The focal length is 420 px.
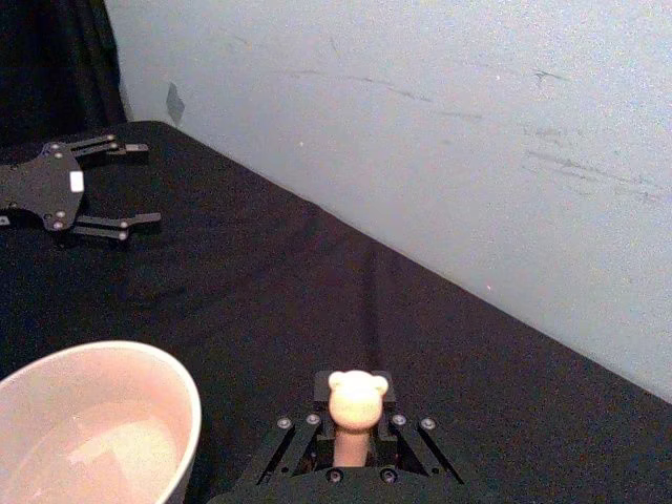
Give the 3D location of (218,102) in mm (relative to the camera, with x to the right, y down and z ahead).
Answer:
(-179, -235, 644)

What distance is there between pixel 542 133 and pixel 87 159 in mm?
374

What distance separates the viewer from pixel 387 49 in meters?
0.400

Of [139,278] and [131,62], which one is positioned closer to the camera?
[139,278]

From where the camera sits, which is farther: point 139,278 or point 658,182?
point 139,278

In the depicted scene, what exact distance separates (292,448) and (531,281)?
0.338 meters

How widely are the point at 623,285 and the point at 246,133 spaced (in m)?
0.513

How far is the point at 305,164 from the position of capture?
55.8 centimetres

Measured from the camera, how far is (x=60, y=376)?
26.3 cm

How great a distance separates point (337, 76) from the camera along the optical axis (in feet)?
1.500

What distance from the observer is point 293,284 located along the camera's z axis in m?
0.434

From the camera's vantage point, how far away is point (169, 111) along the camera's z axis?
0.772 m

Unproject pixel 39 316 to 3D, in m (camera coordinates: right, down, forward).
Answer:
(-0.274, 0.060, 0.381)

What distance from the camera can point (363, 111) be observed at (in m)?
0.452

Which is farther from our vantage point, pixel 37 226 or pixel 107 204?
pixel 107 204

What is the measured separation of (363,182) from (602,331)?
28.6 centimetres

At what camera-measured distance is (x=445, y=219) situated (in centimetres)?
43.2

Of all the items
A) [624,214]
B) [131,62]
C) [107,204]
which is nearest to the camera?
[624,214]

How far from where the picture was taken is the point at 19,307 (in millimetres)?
389

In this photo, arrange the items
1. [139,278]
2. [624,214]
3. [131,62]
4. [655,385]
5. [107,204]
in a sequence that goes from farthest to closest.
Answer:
[131,62] → [107,204] → [139,278] → [655,385] → [624,214]

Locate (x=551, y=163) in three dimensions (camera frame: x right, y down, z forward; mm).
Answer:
(178, -73, 336)

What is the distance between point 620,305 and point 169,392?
35.6 cm

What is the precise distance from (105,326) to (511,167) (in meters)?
0.393
